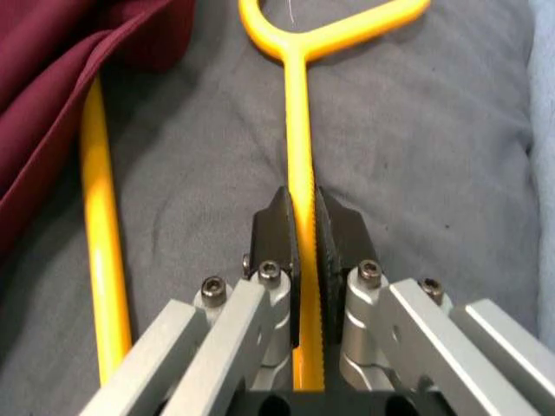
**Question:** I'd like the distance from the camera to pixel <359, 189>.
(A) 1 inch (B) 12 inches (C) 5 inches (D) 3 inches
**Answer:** (C) 5 inches

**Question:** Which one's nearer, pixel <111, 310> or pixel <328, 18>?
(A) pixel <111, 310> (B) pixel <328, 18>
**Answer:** (A) pixel <111, 310>

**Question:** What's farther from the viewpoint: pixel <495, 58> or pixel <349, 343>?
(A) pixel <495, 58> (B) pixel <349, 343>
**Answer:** (A) pixel <495, 58>

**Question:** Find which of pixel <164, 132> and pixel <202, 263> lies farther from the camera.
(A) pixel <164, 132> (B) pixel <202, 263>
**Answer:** (A) pixel <164, 132>

